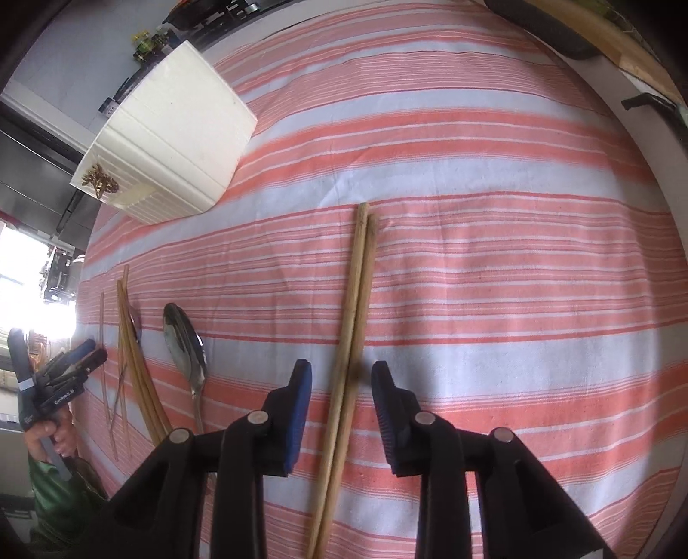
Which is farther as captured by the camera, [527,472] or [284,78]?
[284,78]

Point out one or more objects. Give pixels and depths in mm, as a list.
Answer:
- spoon (184, 339): 159 mm
- box (172, 142): 140 mm

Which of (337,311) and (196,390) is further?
(196,390)

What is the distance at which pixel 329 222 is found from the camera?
0.156 meters

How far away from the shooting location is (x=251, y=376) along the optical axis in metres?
0.152

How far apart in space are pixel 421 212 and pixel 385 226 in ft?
0.071

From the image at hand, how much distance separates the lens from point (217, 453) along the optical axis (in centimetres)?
6.5

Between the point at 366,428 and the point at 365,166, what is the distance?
155 mm

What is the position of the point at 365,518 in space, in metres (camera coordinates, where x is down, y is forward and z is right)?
(0.121, 0.106, 0.014)

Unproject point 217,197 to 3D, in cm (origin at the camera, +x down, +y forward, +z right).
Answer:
(-8.6, 19.8, -10.5)

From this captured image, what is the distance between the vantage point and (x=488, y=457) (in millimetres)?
61

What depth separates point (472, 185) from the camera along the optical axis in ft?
0.424

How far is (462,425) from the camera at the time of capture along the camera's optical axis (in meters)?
0.104

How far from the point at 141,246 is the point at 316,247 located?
0.788ft

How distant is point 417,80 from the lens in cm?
16.0

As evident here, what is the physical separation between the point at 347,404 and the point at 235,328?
88 mm

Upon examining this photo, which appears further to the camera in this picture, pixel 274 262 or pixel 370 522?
pixel 274 262

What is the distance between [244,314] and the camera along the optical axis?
0.164 meters
